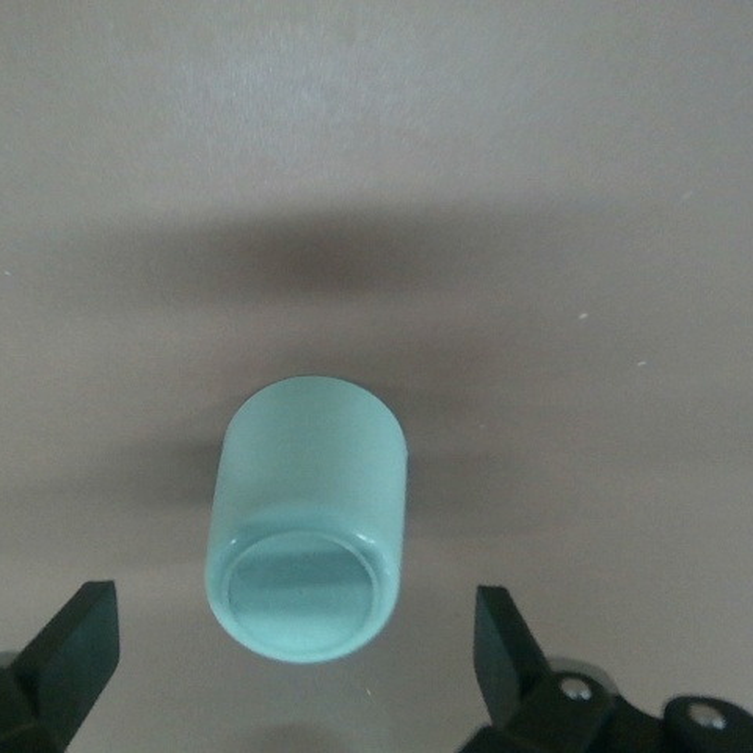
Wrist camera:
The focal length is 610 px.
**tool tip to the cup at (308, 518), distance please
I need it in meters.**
0.022

